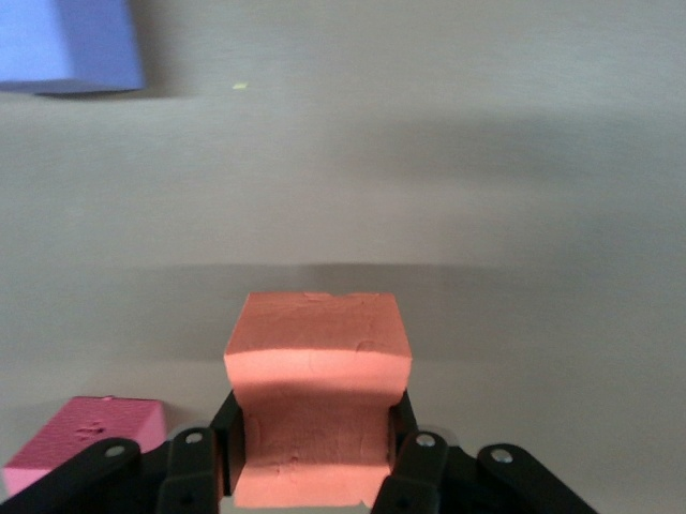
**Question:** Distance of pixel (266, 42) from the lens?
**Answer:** Estimated at 202mm.

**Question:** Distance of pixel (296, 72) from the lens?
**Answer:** Estimated at 206mm.

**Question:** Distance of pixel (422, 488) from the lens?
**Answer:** Estimated at 88mm.

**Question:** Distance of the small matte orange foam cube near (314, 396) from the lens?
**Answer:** Estimated at 137mm.

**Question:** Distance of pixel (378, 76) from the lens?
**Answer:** Estimated at 206mm.

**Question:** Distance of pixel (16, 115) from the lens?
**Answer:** Estimated at 215mm.

